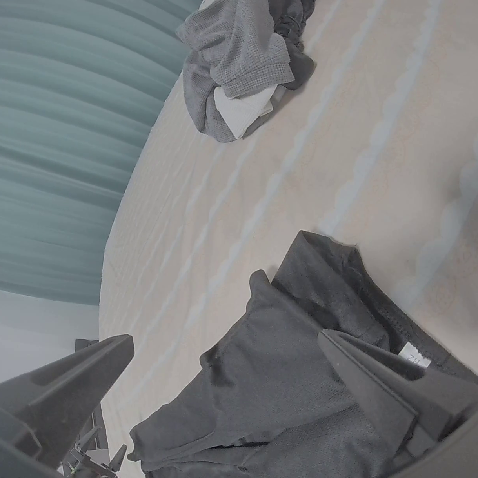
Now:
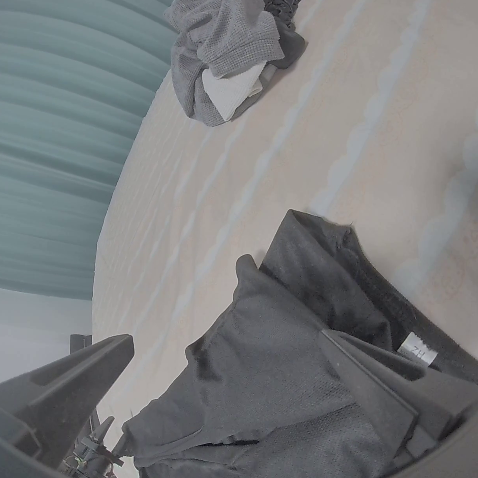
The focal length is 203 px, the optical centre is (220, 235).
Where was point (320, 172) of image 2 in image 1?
[328, 195]
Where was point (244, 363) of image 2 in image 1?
[257, 370]
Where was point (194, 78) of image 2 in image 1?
[206, 95]
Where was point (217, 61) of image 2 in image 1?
[230, 83]
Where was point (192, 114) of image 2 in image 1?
[203, 129]
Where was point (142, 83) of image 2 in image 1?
[150, 92]
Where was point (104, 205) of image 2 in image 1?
[112, 212]
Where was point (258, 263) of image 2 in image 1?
[270, 278]
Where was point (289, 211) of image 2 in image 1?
[300, 233]
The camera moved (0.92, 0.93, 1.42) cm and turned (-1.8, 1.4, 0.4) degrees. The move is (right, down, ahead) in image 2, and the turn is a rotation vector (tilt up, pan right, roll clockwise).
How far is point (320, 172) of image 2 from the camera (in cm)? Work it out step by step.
In image 1: (328, 195)
Lens distortion: too large to triangulate
Estimated depth ~ 14.3 cm
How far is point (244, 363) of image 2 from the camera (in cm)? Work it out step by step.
In image 1: (257, 370)
Lens distortion: too large to triangulate
Estimated depth ~ 14.6 cm
